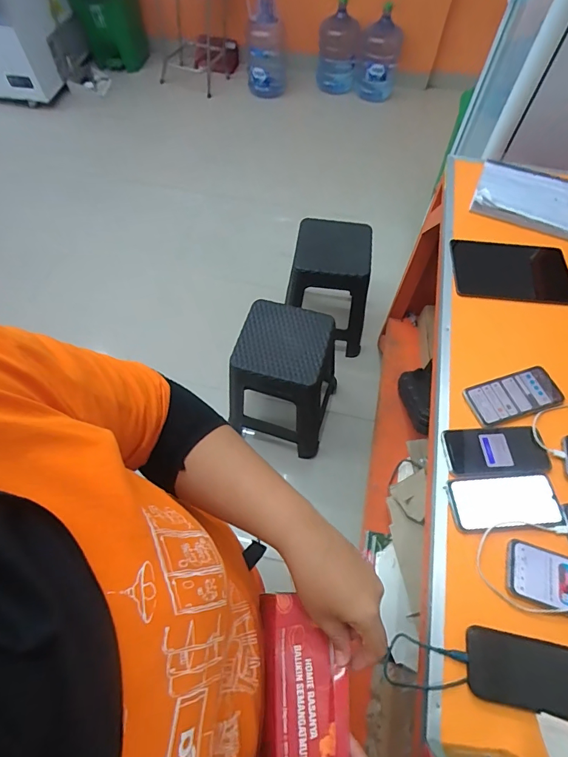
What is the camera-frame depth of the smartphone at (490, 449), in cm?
66.4
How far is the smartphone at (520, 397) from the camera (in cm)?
71.8
